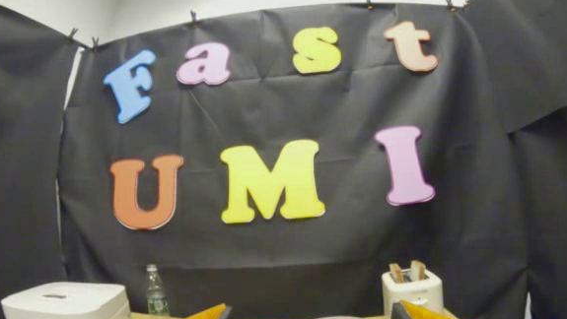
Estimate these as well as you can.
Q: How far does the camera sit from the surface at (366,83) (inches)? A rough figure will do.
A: 47 in or so.
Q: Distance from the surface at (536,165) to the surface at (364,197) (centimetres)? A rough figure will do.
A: Straight line: 64 cm.
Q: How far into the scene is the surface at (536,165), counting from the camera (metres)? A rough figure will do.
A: I'd say 0.82 m.
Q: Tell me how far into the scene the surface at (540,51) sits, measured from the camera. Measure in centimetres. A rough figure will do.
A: Roughly 75 cm from the viewpoint.
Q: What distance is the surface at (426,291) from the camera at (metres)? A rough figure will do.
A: I'd estimate 0.57 m.
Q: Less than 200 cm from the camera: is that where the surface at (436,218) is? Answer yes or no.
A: Yes.
